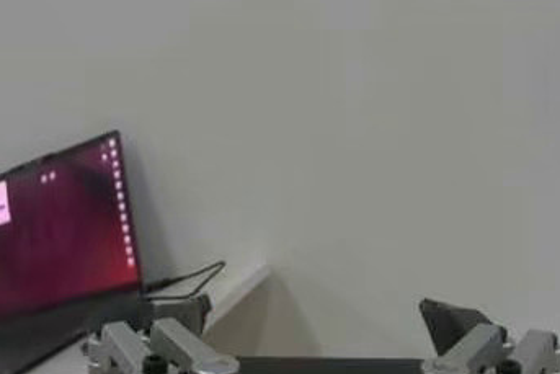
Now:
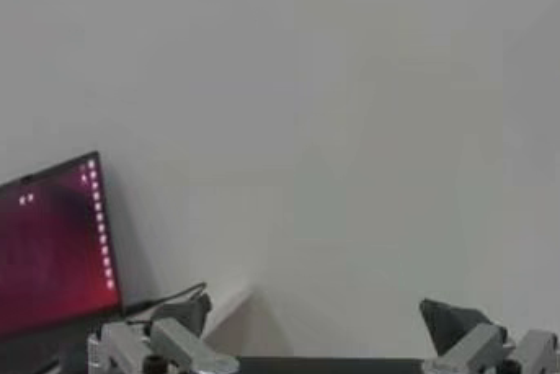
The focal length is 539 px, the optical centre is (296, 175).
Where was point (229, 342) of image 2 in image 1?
[248, 321]
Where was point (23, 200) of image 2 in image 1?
[45, 178]
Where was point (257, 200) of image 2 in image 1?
[276, 179]
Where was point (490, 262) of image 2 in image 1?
[510, 242]
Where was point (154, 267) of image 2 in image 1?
[175, 243]
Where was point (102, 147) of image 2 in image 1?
[122, 127]
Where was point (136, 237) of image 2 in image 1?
[156, 216]
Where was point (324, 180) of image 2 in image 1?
[343, 159]
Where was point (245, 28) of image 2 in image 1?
[266, 7]
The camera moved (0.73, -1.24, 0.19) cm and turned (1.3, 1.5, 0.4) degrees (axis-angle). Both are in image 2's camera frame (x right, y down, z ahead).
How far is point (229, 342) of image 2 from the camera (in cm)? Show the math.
Same point in image 1: (248, 321)
Lens distortion: small
Corrected for the turn = (248, 321) rotated by (-1.3, -1.5, -0.4) degrees = (234, 335)
Shift in y = 335 - 342 = -7 px, too small to triangulate
Depth by eye ≈ 81.9 cm
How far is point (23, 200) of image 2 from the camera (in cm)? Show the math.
Same point in image 1: (45, 178)
Lens distortion: small
Corrected for the turn = (45, 178) rotated by (-1.3, -1.5, -0.4) degrees = (28, 192)
Shift in y = 192 - 200 = -8 px, too small to triangulate
Depth by eye ≈ 87.0 cm
